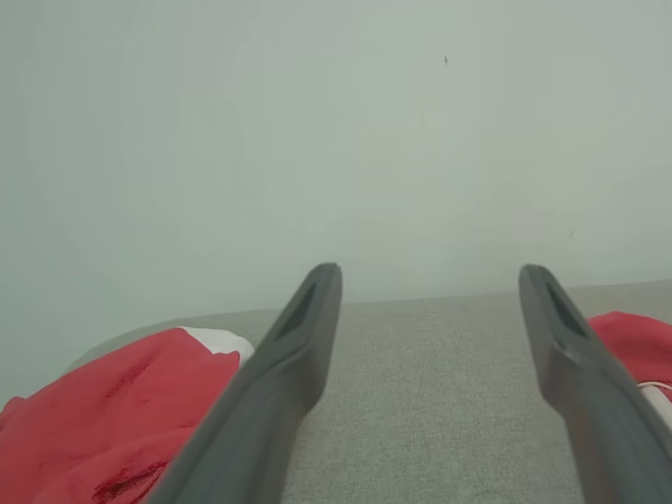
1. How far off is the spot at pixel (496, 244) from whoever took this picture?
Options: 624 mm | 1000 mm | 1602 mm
624 mm
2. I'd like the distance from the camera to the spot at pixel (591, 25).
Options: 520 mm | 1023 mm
520 mm
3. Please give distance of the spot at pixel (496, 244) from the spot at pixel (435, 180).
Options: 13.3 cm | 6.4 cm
13.3 cm
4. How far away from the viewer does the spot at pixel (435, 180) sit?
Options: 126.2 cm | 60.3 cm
60.3 cm
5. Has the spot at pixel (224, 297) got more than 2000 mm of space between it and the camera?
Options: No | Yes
No
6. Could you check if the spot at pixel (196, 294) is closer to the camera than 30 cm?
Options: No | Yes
No
